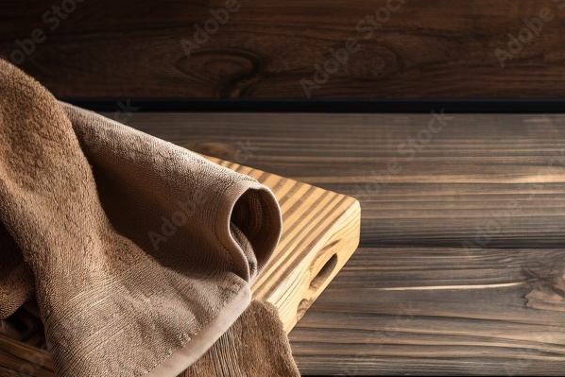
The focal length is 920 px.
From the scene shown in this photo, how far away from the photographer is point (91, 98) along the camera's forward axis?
1.18m

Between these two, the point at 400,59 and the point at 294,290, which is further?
the point at 400,59

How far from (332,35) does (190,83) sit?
189 mm

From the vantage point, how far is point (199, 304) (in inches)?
26.9

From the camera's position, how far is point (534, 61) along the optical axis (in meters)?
1.17

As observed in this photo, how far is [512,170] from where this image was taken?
1.03 m

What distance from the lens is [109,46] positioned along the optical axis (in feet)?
3.75

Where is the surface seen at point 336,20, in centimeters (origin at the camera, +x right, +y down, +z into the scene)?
(7, -21, 113)

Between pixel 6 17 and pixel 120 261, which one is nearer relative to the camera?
pixel 120 261

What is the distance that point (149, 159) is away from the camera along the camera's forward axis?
746 mm

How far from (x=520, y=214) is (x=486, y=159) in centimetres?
11

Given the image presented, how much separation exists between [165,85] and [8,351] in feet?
1.79

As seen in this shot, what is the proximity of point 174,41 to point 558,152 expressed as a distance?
483mm

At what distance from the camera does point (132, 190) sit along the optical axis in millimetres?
760

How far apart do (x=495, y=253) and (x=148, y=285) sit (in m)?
0.37

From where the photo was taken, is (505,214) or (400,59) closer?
(505,214)

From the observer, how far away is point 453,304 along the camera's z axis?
0.83 m

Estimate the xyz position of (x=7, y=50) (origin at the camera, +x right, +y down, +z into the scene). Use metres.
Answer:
(-0.34, -0.17, 1.14)

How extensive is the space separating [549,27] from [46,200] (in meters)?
0.70

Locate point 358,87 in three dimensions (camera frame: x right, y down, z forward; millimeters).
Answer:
(98, -130, 1181)

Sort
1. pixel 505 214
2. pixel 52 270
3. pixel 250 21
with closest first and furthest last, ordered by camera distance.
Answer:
pixel 52 270 → pixel 505 214 → pixel 250 21

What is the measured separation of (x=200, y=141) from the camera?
3.53 feet

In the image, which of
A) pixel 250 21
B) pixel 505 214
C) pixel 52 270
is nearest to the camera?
pixel 52 270
